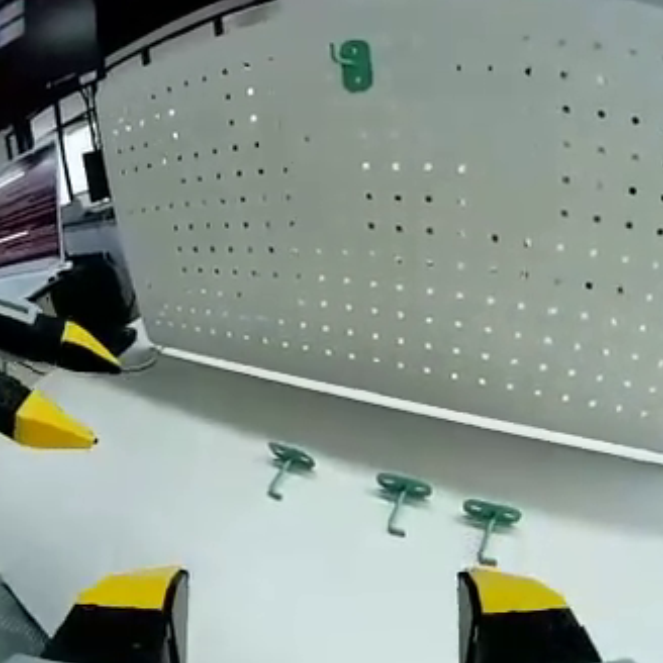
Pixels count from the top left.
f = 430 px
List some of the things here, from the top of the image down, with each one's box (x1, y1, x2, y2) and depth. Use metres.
green hook: [329, 38, 374, 93]; 0.258 m
green hook: [267, 443, 315, 501]; 0.356 m
green hook: [376, 473, 433, 538]; 0.316 m
green hook: [463, 499, 522, 568]; 0.282 m

